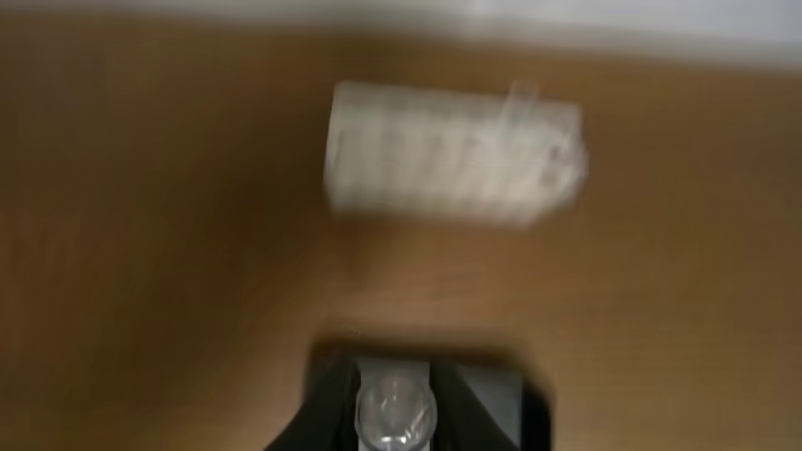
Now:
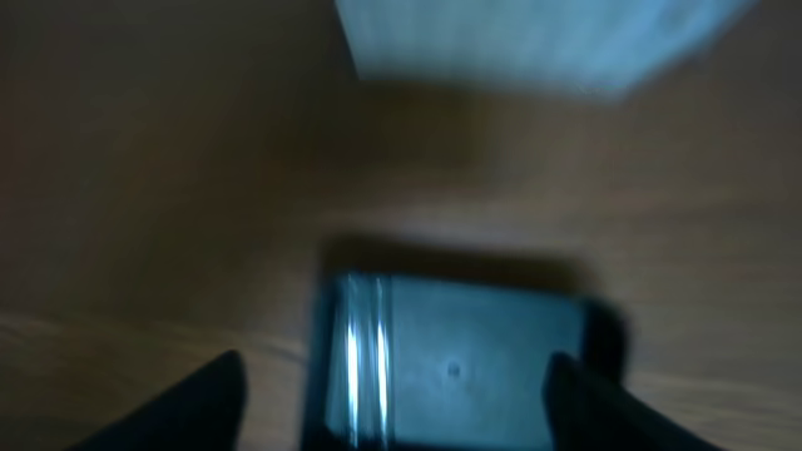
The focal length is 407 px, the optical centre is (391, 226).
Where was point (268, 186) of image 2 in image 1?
[260, 284]
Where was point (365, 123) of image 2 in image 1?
[344, 228]
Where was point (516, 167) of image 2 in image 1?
[471, 262]
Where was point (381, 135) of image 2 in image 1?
[358, 239]
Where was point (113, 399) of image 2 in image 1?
out of view
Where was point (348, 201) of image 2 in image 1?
[330, 295]
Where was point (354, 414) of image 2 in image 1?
out of view
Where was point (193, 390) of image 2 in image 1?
on the gripper
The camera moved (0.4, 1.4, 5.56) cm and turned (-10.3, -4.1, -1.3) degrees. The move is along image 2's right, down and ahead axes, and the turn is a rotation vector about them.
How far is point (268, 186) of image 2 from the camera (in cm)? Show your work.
Same point in image 1: (260, 284)
Lens distortion: small
With the camera's turn undone = (260, 284) rotated by (10.3, 4.1, 1.3) degrees = (292, 207)
Disparity in x = 292 − 268 = 24 px
Pixels from centre = 292 − 391 = -99 px
Depth = (focal length × move right − pixels from centre × move ahead) / disparity = (407 × 0.4 − (-99) × 5.56) / 24 = (162.8 − (-550.44)) / 24 = 713.24 / 24 = 29.7 cm
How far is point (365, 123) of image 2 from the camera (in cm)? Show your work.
Same point in image 1: (344, 228)
Lens distortion: small
With the camera's turn undone = (344, 228) rotated by (10.3, 4.1, 1.3) degrees = (374, 154)
Disparity in y = 154 − 123 = 31 px
Pixels from centre = 154 − 226 = -72 px
Depth = (focal length × move down − pixels from centre × move ahead) / disparity = (407 × 1.4 − (-72) × 5.56) / 31 = (569.8 − (-400.32)) / 31 = 970.12 / 31 = 31.3 cm
